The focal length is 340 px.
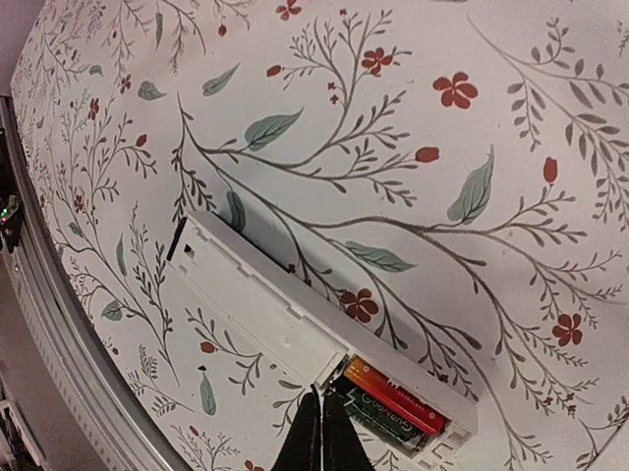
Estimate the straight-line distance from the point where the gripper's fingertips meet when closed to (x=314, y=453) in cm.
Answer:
3.1

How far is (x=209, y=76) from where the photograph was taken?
164mm

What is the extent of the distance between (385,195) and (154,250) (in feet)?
0.452

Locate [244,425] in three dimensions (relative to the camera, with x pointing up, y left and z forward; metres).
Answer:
(-0.109, 0.041, 0.165)

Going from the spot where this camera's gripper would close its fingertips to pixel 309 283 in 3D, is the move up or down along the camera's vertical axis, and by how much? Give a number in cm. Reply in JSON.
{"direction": "up", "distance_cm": 3.1}

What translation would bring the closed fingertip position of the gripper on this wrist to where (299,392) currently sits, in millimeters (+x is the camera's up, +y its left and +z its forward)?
(-25, 9, 56)

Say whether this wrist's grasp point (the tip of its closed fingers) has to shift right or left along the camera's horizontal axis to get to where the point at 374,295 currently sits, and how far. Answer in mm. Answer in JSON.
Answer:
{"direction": "right", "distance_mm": 23}

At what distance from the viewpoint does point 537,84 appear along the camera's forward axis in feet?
0.336

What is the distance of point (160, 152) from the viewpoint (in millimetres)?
180

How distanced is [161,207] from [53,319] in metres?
0.222

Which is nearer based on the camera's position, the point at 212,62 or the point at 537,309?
the point at 537,309

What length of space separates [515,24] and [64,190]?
0.336 m

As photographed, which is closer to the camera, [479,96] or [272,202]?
[479,96]

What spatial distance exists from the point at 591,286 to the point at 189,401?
0.725ft

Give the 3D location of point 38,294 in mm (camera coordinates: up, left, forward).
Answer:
(-68, 304, 276)

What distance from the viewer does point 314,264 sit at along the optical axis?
0.144m

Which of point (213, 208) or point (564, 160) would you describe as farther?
point (213, 208)

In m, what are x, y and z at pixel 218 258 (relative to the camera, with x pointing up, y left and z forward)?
(-0.011, 0.040, 0.135)

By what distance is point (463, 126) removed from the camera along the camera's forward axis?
116 mm

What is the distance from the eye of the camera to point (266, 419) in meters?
0.159

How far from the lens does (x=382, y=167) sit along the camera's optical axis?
13.0cm

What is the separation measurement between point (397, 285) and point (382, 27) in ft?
0.362

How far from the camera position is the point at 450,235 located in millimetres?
121

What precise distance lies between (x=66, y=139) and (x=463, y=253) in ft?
1.039

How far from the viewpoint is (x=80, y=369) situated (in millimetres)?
245
